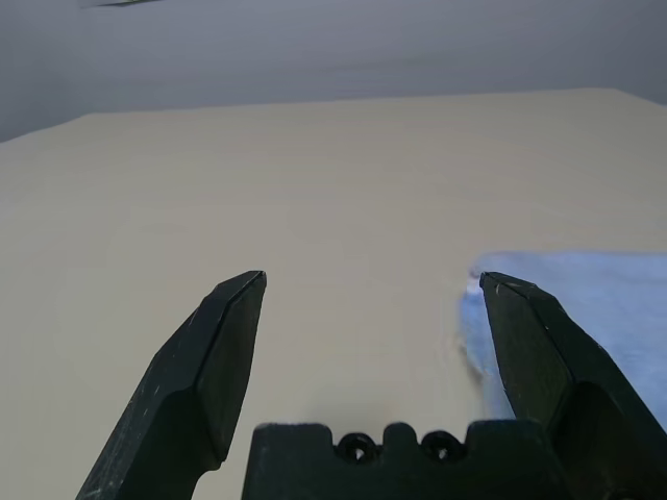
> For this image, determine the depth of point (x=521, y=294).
100 millimeters
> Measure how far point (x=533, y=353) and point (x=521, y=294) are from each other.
16 millimeters
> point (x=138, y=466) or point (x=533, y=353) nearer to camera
point (x=138, y=466)
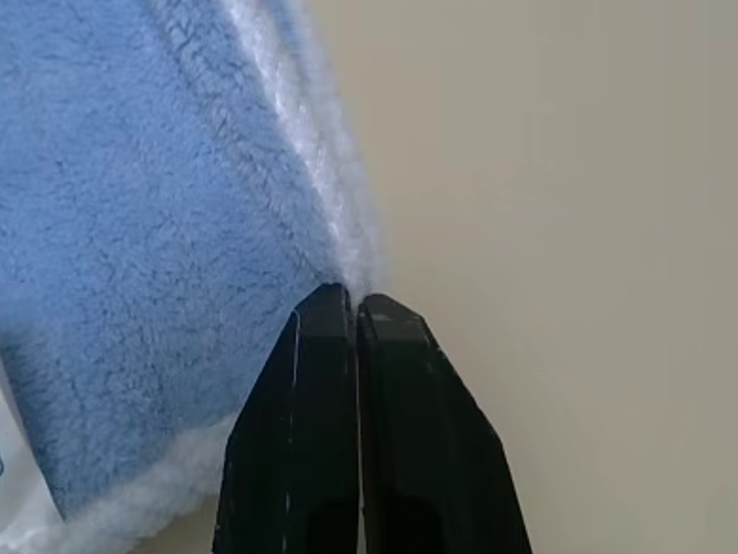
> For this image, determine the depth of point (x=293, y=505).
81 millimeters
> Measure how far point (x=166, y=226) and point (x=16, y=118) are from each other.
35 millimeters
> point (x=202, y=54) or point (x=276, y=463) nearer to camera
point (x=276, y=463)
